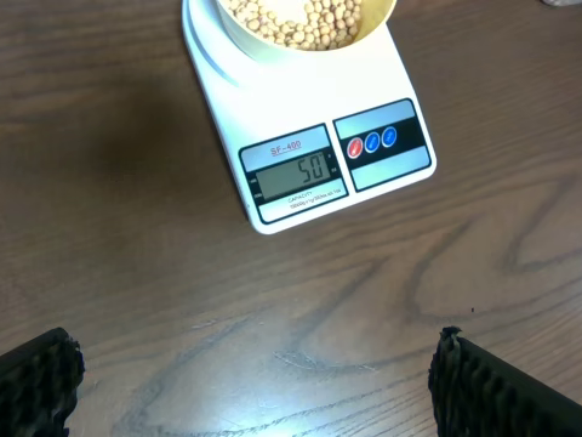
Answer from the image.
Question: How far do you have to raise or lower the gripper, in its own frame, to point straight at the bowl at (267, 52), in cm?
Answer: up: 5.8

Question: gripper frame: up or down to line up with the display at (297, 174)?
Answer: down

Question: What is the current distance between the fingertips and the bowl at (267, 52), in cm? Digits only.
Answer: 19.3

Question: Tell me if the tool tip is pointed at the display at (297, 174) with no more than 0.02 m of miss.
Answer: no

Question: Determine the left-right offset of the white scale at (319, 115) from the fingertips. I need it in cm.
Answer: right: 4.1

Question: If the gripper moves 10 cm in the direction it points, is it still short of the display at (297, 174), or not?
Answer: yes

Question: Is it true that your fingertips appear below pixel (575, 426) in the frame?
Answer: no

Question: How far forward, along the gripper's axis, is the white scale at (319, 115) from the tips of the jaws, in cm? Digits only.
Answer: 21.5

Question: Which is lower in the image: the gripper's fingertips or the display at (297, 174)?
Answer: the gripper's fingertips

